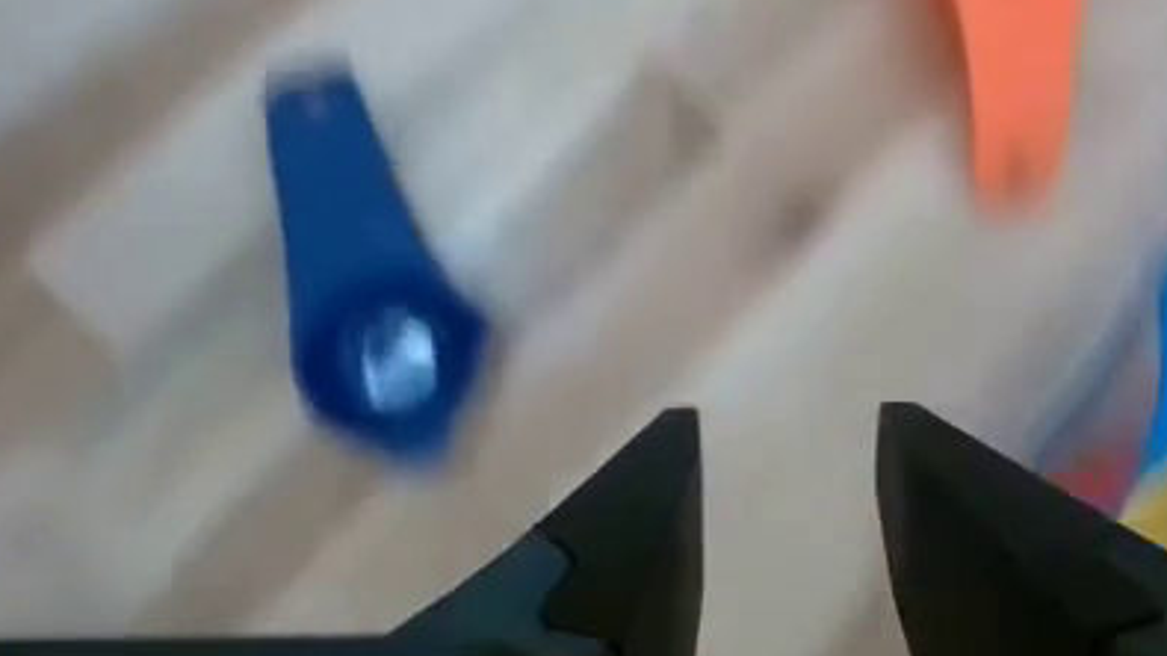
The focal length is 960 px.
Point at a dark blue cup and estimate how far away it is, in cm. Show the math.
Pixel: (370, 296)
Edge pixels: (360, 85), (402, 458)
Span in the image = √((402 − 360)² + (458 − 85)²) = 375 px
Actual span ≈ 11.9 cm
Depth = focal length × actual span / span in the image = 960 × 11.9 / 375 = 30.5 cm
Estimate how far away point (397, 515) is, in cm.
29.0
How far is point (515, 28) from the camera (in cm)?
32.1
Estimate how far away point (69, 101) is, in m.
0.30
